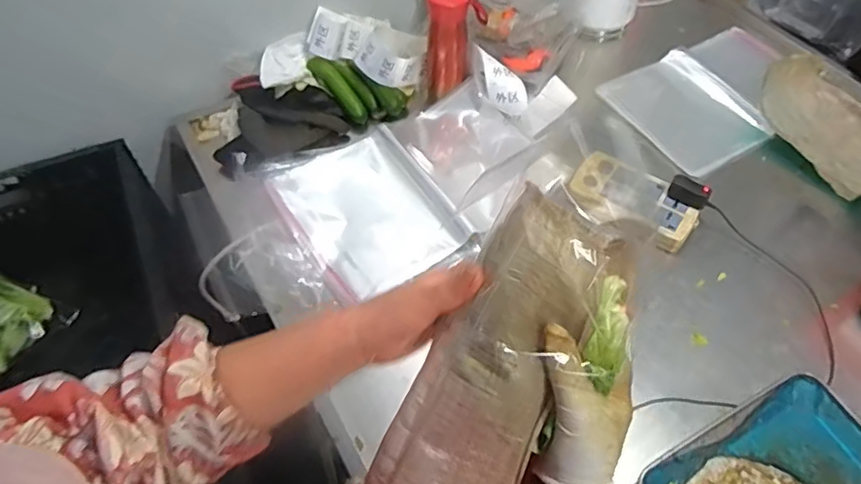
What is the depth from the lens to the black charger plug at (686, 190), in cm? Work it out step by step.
Opposite edges: (669, 183), (708, 203)
Actual size across the view ≈ 6.4 cm
Size in pixels = √((708 - 669)² + (203 - 183)²) = 44 px
Focal length ≈ 570 px
Depth = focal length · actual size / size in pixels = 570 · 6.4 / 44 = 82.9 cm
